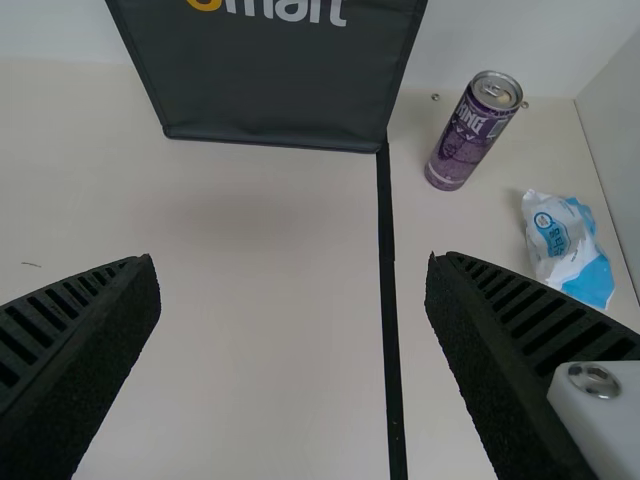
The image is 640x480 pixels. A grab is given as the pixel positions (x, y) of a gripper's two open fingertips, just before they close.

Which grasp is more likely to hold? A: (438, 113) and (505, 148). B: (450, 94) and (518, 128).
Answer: B

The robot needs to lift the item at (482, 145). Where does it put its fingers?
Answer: [[451, 94], [516, 128]]

